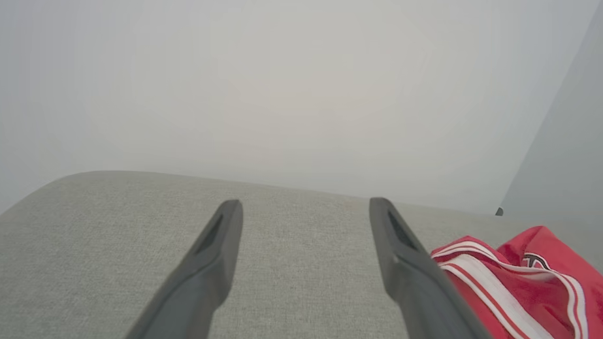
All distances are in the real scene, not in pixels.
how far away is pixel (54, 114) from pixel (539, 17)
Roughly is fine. 0.95 meters
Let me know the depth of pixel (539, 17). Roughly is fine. 0.57 meters
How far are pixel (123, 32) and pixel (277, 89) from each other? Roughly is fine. 0.29 meters
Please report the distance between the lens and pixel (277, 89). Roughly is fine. 0.62 meters
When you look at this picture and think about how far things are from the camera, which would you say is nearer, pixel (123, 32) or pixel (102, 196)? pixel (102, 196)
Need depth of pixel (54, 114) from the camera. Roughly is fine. 0.62 meters
